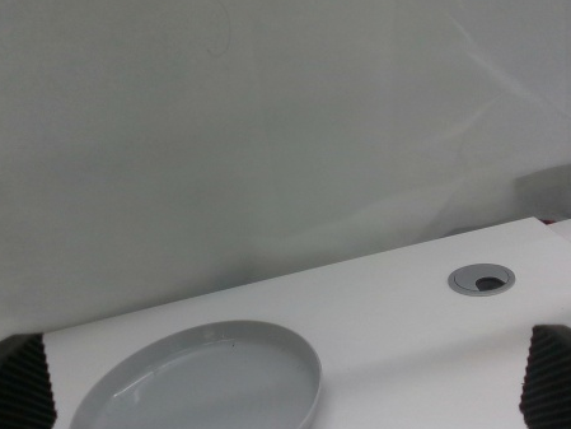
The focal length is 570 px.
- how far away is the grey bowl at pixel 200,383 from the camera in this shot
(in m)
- 0.459 m
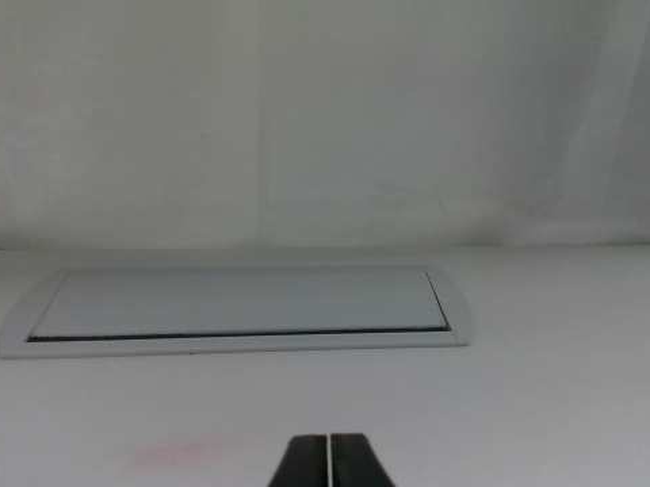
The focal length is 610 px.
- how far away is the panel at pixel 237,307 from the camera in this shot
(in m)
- 0.488 m
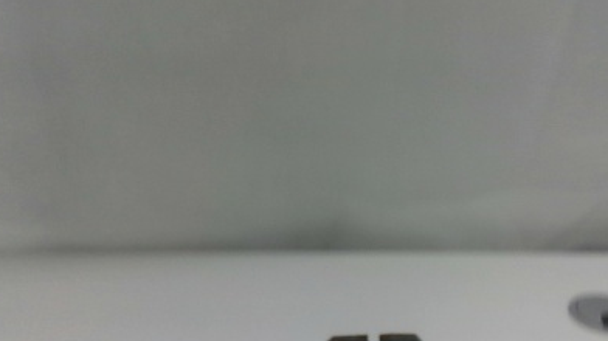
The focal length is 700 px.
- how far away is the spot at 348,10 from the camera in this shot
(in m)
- 0.561 m
